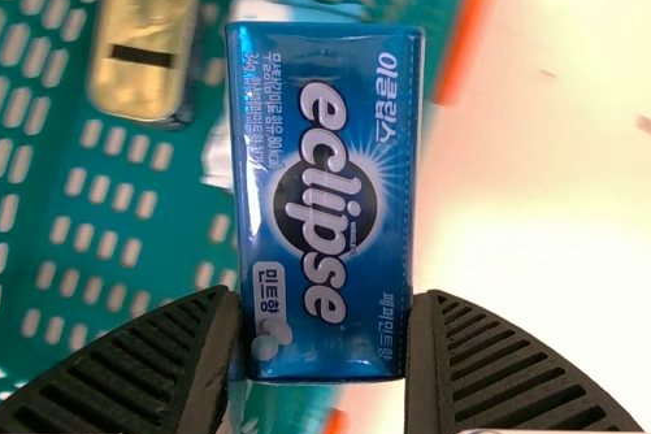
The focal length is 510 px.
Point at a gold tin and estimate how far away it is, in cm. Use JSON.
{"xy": [143, 43], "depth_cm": 32.4}
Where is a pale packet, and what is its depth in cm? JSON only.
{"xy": [287, 4], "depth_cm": 33.4}
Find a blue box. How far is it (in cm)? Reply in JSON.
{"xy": [326, 192], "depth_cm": 10.8}
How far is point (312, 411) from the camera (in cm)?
18.6
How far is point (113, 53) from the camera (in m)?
0.323
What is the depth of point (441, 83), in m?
0.191
